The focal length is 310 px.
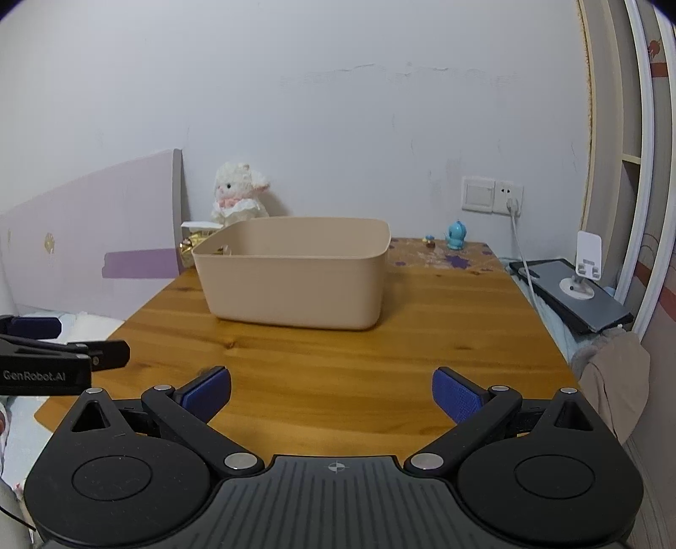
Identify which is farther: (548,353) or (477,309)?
(477,309)

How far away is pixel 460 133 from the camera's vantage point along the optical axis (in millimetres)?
690

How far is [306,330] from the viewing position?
0.472m

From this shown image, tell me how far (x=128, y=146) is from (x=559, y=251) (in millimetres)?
1434

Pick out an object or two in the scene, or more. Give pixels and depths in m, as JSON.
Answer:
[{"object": "small blue figurine", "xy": [458, 233], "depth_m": 0.737}, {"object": "phone stand", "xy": [584, 270], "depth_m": 0.550}]

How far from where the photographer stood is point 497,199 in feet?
2.467

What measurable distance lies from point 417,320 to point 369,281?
0.124m

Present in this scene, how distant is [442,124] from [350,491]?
2.747ft

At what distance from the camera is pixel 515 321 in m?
0.468

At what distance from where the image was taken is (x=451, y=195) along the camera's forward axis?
774mm

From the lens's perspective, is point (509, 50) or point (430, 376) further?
point (509, 50)

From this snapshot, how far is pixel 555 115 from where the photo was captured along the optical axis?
604 millimetres

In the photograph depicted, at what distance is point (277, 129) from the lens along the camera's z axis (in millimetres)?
751

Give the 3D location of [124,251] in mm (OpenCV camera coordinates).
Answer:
(-719, -154, 876)

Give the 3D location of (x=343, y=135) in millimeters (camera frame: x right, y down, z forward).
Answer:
(12, -417, 740)

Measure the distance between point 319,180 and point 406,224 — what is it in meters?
0.264

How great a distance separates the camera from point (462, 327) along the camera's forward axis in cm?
45.9

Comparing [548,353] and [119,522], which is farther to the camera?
[548,353]
